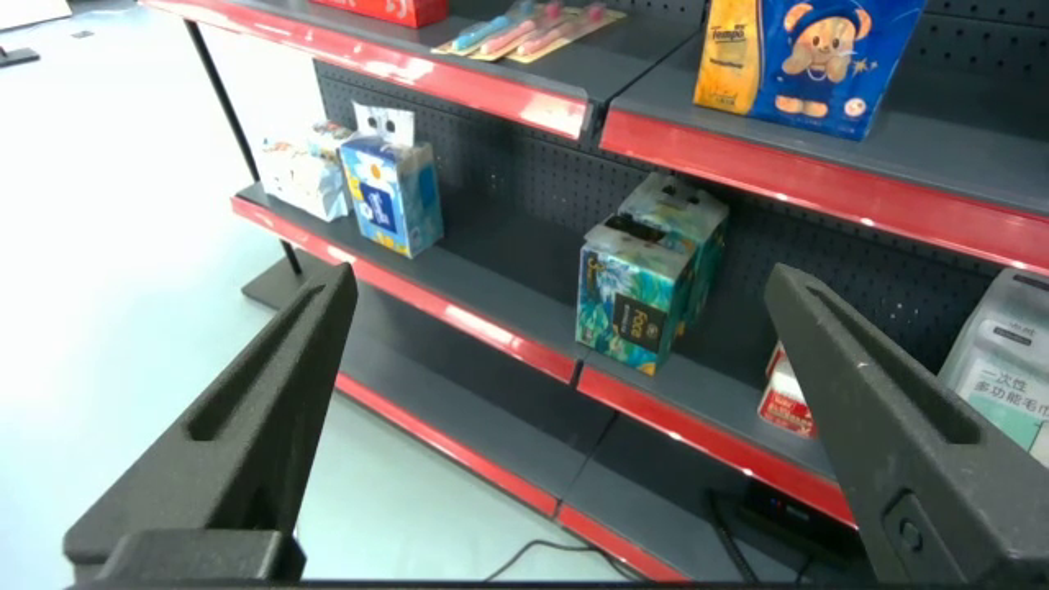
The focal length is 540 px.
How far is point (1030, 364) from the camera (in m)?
0.63
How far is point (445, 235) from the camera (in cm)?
100.6
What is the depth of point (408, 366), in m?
1.24
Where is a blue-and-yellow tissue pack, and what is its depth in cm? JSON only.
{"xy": [799, 59], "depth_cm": 45.7}
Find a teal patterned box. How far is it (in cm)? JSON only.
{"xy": [676, 207], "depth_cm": 75.1}
